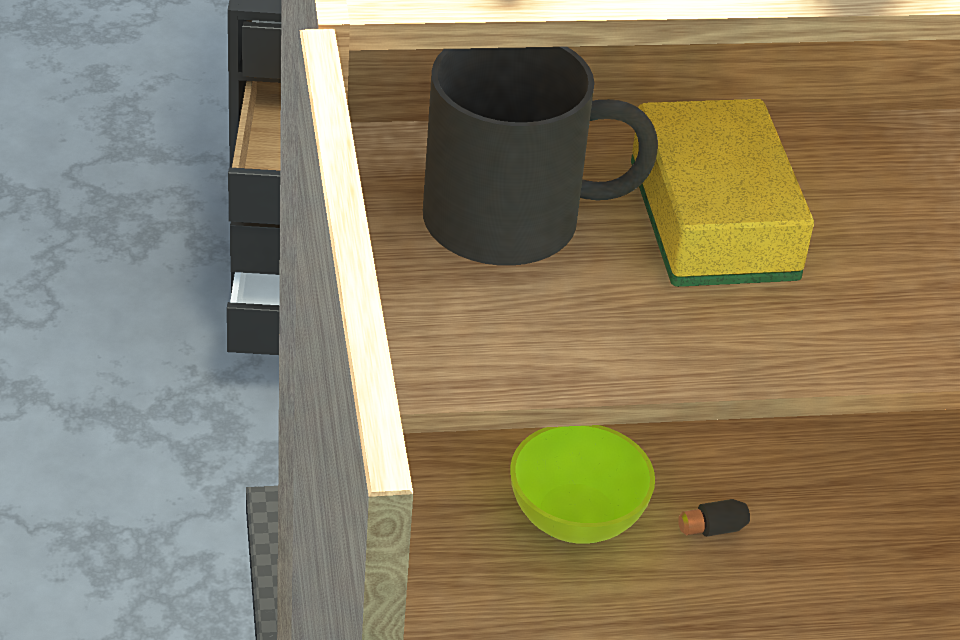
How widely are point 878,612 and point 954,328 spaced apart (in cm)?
22.2

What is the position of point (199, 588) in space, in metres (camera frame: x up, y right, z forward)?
(-0.340, -0.355, 2.693)

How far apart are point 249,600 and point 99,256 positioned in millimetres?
708

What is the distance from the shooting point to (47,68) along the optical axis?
11.488 ft

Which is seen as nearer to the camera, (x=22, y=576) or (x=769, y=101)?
(x=769, y=101)

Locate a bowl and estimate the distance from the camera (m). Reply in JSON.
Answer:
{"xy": [581, 482], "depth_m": 1.285}

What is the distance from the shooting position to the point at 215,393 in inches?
116.45

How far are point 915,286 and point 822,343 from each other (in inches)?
2.86

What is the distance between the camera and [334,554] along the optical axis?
80.6 cm

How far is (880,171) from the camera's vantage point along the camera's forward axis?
117.7cm

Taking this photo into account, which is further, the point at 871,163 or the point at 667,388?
the point at 871,163

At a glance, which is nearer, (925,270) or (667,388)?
(667,388)

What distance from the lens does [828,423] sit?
52.96 inches

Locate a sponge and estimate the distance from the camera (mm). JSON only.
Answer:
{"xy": [724, 195], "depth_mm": 1086}

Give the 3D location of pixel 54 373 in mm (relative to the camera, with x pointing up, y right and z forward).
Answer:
(-75, -593, 2966)

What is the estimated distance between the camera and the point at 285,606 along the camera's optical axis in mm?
1324

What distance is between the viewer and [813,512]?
1286 millimetres

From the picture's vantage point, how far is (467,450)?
1.305m

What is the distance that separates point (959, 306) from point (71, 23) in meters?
2.722
